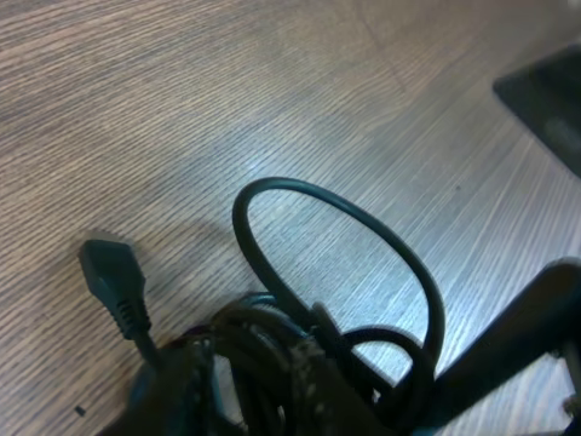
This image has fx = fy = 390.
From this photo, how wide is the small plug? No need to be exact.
The span of the small plug from edge to edge is 2 cm.
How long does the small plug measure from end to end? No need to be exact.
The estimate for the length of the small plug is 4 cm.
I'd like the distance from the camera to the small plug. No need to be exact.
The small plug appears at a camera distance of 15 cm.
